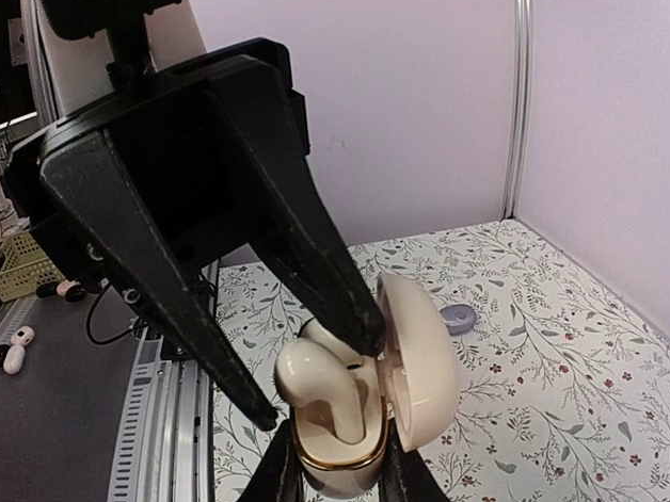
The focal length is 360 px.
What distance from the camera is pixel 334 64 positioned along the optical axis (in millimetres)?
636

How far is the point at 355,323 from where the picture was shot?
7.4cm

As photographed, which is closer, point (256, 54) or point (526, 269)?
point (256, 54)

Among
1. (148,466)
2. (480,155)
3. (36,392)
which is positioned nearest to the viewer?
(148,466)

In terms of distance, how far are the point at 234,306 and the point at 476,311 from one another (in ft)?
1.337

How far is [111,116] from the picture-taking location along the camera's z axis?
0.080 metres

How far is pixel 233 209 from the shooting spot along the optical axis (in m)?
0.127

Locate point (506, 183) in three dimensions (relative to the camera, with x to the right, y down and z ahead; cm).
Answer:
(44.1, -17.3, 85.7)

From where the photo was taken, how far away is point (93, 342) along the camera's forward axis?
52.5 centimetres

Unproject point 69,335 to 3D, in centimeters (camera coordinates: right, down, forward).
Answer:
(-49.3, 15.8, 54.0)

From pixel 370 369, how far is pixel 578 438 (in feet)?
1.392

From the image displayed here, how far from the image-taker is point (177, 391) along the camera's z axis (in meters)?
0.445

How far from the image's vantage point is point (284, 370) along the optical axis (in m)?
0.069

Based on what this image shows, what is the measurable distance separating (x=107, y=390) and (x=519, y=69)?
102.3 centimetres

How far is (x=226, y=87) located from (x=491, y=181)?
87.6 cm

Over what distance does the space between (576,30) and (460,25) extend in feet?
0.820

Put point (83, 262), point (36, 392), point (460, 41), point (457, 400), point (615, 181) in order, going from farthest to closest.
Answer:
point (460, 41), point (615, 181), point (36, 392), point (83, 262), point (457, 400)

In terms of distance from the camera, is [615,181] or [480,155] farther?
[480,155]

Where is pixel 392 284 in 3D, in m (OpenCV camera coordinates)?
(0.014, 0.008, 0.089)

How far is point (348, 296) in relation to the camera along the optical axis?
0.073 m

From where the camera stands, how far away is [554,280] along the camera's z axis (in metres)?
0.604

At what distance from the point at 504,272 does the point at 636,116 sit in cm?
39.1

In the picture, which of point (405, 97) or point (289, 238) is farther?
point (405, 97)
